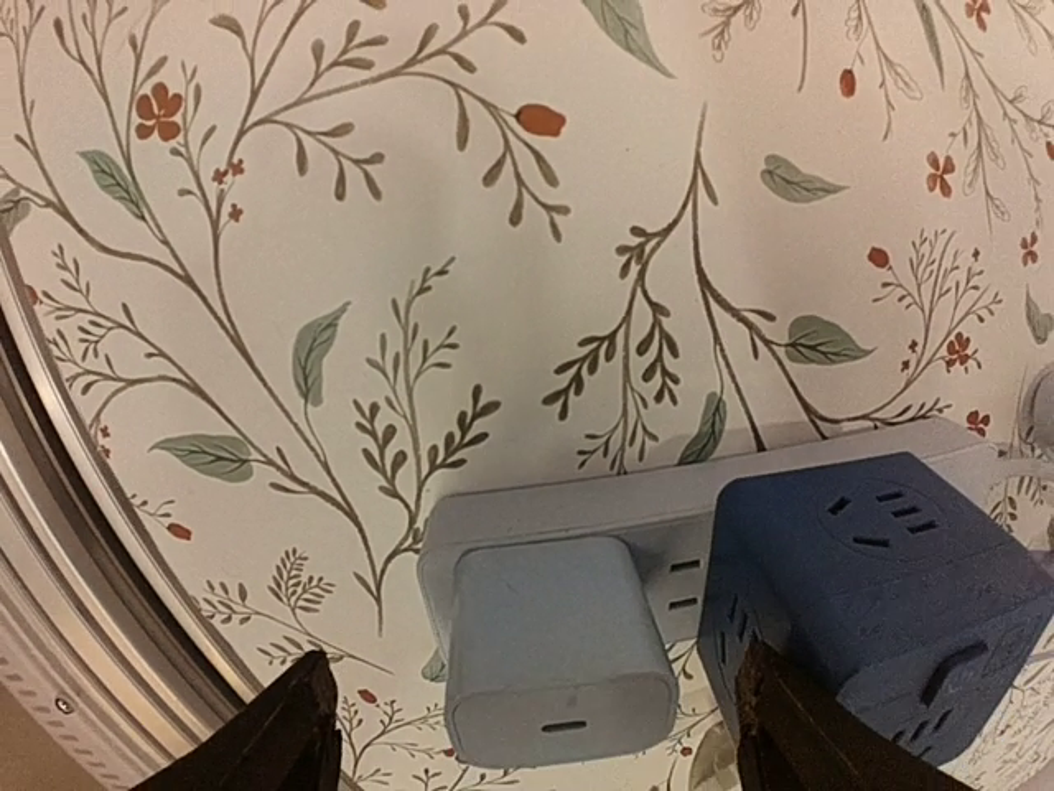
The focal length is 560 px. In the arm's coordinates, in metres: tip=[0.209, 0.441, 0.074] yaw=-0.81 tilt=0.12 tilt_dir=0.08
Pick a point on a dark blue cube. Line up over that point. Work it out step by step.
Dark blue cube: pixel (862, 567)
Spot straight below the gripper: (536, 682)
Gap right in the image: about 0.060 m
Gap up in the image: about 0.020 m
Image right, in the arm's axes = (cos(yaw), sin(yaw)) = (cos(-0.81), sin(-0.81)) = (0.689, -0.724)
Image up, in the arm's axes = (-sin(yaw), cos(yaw)) = (0.724, 0.689)
Move = gap right * image right + gap up * image up = 0.060 * (0.689, -0.724) + 0.020 * (0.724, 0.689) = (0.056, -0.030) m
New position = tip + move = (0.209, 0.441) + (0.056, -0.030) = (0.265, 0.411) m
Length of the move = sqrt(0.056^2 + (-0.030)^2) = 0.064 m
Lined up already (within 0.02 m)? 0.064 >= 0.02, so no
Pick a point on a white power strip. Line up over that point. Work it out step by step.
White power strip: pixel (661, 511)
Spot straight below the gripper: (536, 682)
Gap right in the image: about 0.033 m
Gap up in the image: about 0.010 m
Image right, in the arm's axes = (cos(yaw), sin(yaw)) = (cos(-0.81), sin(-0.81)) = (0.689, -0.724)
Image up, in the arm's axes = (-sin(yaw), cos(yaw)) = (0.724, 0.689)
Move = gap right * image right + gap up * image up = 0.033 * (0.689, -0.724) + 0.010 * (0.724, 0.689) = (0.030, -0.017) m
New position = tip + move = (0.209, 0.441) + (0.030, -0.017) = (0.239, 0.424) m
Length of the move = sqrt(0.030^2 + (-0.017)^2) = 0.034 m
Lined up already (within 0.02 m)? 0.034 >= 0.02, so no
